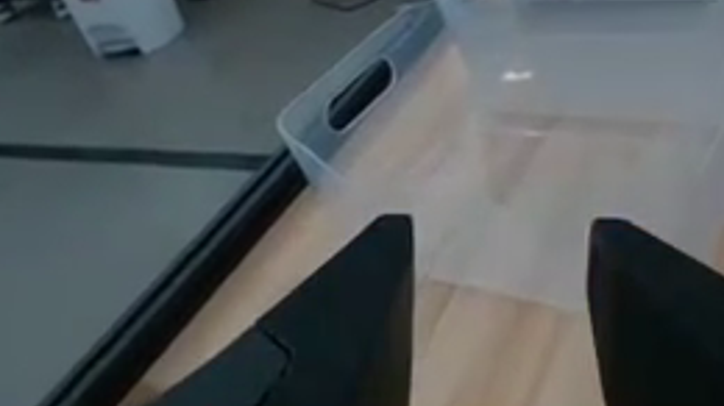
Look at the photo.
<question>Given the point at (274, 193) and the point at (265, 154), return the one farther from the camera.</question>
<answer>the point at (265, 154)</answer>
<question>Range to the point at (68, 385)?</question>
<answer>42.1 cm</answer>
<question>What's the depth to the point at (182, 196)?</question>
<answer>230.9 cm</answer>
<question>quick q: the point at (438, 137) farther from cam than the point at (1, 137)? Yes or no?</question>
<answer>no</answer>
<question>How far are the point at (68, 385) and the point at (438, 137) from each other?</question>
<answer>23.7 cm</answer>
<question>Camera-to-point at (338, 348) range?</question>
<answer>7.3 cm</answer>
<question>How far does the point at (338, 348) sit from the point at (274, 193)?</question>
<answer>44.6 cm</answer>
